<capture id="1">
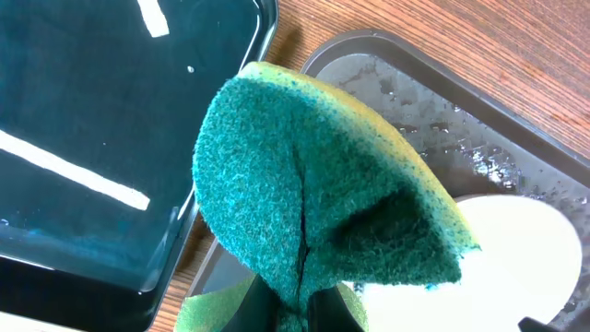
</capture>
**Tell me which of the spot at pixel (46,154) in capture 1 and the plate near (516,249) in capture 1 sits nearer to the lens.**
the spot at pixel (46,154) in capture 1

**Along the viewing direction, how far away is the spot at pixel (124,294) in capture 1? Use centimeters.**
25.2 cm

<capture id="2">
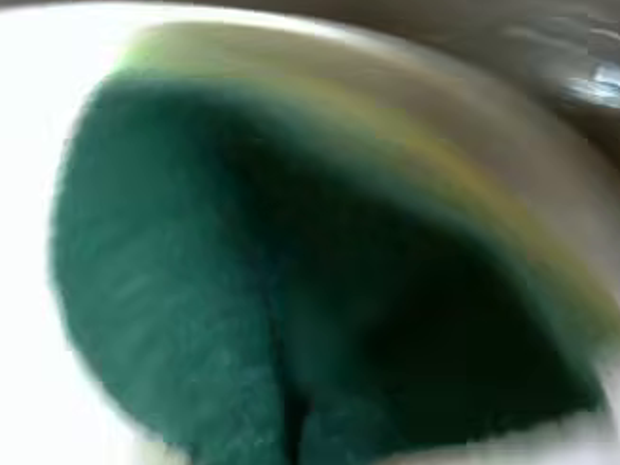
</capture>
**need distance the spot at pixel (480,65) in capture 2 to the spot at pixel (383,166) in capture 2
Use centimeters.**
2.5 cm

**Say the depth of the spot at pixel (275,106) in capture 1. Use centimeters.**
7.1 cm

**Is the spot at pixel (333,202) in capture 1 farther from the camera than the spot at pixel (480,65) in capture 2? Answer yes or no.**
no

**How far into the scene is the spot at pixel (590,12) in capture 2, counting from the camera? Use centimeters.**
11.7 cm

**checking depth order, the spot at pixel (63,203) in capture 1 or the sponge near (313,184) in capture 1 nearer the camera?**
the sponge near (313,184) in capture 1

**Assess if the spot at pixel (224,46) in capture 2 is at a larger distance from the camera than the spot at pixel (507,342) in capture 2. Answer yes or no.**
no

